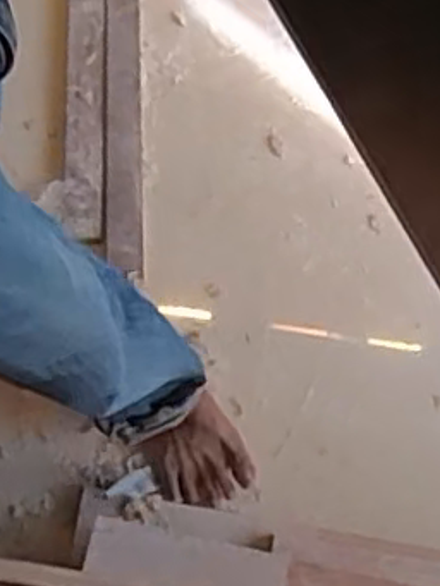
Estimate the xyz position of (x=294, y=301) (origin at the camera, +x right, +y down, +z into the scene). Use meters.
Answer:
(0.096, 0.011, 1.273)

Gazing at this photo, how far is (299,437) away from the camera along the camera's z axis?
3.970ft

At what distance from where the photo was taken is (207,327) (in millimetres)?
1244

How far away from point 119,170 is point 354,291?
0.345 m

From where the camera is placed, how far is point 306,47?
50.0 cm

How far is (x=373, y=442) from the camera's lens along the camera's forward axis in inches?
48.21

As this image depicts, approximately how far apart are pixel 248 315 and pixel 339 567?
32.9cm

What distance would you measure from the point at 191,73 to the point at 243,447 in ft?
1.753

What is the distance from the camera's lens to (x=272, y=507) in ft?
3.830

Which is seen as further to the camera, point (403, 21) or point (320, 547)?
point (320, 547)

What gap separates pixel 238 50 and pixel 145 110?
16.9 cm

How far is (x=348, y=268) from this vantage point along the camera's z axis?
1295mm

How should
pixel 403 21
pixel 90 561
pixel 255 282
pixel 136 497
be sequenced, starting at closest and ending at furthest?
1. pixel 403 21
2. pixel 90 561
3. pixel 136 497
4. pixel 255 282

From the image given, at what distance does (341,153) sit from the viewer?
1337 mm

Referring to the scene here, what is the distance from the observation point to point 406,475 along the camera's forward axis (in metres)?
1.212

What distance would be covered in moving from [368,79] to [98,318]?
0.334 meters

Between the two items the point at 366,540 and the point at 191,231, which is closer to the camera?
the point at 366,540

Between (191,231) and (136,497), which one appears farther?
(191,231)

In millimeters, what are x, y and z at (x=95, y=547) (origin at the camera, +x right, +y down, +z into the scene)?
(-134, 273, 1053)

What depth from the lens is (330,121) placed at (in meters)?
1.354

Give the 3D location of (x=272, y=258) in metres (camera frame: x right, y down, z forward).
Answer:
(0.069, -0.045, 1.296)

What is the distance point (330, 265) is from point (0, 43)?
778 millimetres

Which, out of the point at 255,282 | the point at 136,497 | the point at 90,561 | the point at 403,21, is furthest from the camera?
the point at 255,282
